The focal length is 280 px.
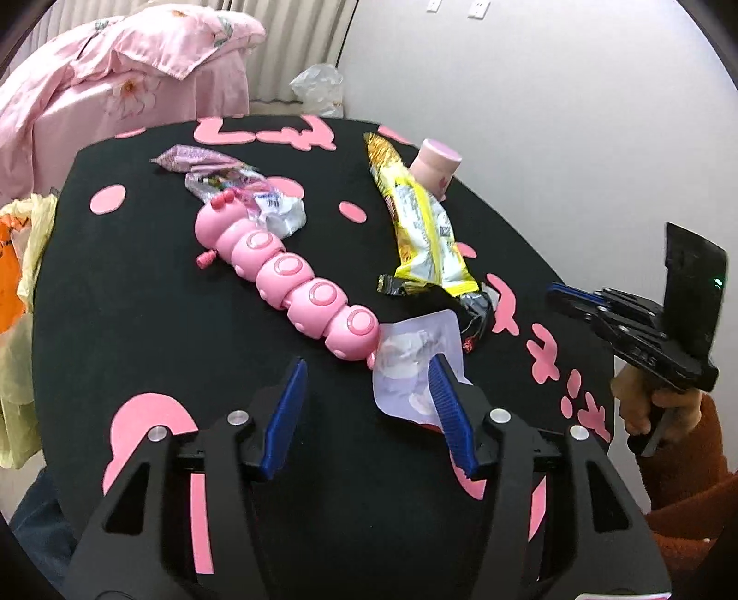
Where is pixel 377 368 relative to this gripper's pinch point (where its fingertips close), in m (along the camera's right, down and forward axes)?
(0.007, 0.004, 0.017)

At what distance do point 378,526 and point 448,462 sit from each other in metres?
0.054

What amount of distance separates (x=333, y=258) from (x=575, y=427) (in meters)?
0.180

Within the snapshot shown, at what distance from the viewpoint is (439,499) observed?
118mm

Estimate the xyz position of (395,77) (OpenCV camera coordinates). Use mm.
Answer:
(142, -1060, 1078)

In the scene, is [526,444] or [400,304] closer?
[526,444]

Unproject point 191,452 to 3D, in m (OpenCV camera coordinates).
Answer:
(-0.052, 0.047, 0.063)

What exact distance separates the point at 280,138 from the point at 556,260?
692mm

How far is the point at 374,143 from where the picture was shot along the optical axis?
0.303 meters

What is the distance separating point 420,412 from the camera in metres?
0.131

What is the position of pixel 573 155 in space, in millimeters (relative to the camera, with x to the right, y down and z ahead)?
(513, -344, 497)

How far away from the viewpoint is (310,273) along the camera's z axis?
157 millimetres

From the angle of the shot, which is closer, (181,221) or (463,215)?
(181,221)

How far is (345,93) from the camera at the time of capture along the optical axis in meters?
1.574

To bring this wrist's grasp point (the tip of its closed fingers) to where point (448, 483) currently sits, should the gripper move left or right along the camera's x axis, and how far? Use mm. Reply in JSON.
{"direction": "right", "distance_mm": 45}

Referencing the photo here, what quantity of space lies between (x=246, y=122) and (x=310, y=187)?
0.187m

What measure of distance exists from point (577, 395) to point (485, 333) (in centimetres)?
13.1

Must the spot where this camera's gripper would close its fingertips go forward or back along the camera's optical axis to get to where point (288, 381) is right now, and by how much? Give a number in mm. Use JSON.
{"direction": "back", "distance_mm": 31}

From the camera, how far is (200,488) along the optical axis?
8.6 centimetres

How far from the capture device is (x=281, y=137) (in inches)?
12.24

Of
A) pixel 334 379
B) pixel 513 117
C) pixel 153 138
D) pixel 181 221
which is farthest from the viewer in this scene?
pixel 513 117

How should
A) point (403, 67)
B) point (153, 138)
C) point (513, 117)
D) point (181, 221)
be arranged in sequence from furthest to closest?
point (403, 67)
point (513, 117)
point (153, 138)
point (181, 221)

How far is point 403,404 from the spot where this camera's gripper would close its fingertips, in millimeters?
29

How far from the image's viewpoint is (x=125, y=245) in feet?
0.468

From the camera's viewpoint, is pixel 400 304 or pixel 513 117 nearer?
pixel 400 304

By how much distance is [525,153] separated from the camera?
2.062ft

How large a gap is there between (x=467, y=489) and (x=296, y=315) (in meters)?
0.138
